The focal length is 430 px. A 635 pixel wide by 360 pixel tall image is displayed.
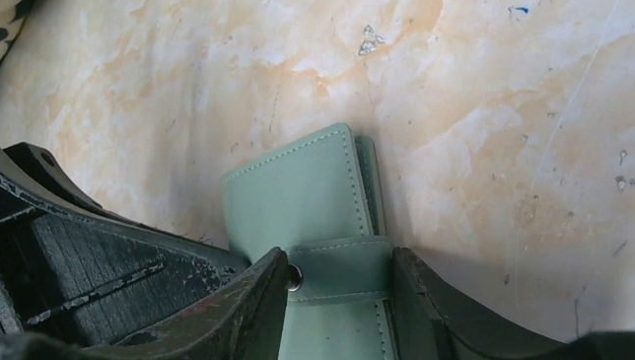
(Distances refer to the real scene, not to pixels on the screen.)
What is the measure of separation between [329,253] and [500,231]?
0.186 feet

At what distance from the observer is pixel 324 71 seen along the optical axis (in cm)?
18.3

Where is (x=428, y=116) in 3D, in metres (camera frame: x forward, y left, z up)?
(0.149, -0.039, 0.022)

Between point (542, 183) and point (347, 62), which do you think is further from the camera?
point (347, 62)

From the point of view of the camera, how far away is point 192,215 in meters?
0.239

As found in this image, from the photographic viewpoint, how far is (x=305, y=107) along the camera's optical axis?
18.9 centimetres

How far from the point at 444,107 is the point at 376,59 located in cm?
3.6

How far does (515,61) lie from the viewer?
130 mm

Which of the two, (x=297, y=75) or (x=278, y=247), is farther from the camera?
(x=297, y=75)

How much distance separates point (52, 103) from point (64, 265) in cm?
27.6

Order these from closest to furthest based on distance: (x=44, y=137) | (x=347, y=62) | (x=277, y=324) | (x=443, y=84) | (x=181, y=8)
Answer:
(x=277, y=324) < (x=443, y=84) < (x=347, y=62) < (x=181, y=8) < (x=44, y=137)

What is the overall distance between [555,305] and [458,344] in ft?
0.225

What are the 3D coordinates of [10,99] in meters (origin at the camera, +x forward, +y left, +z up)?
(0.470, 0.318, 0.083)

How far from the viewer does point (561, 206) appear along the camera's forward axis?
118mm

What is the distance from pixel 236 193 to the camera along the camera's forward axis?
183mm

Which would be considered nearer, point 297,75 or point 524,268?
point 524,268

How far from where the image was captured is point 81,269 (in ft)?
0.551

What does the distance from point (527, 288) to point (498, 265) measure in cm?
1.1

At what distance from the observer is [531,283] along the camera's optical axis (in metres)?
0.121

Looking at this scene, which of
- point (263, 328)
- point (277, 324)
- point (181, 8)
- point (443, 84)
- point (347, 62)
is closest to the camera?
point (263, 328)

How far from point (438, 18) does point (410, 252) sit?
0.083 m

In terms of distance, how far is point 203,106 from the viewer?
9.43 inches

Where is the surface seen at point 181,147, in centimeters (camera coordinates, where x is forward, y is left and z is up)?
(25.0, 7.6, 1.8)
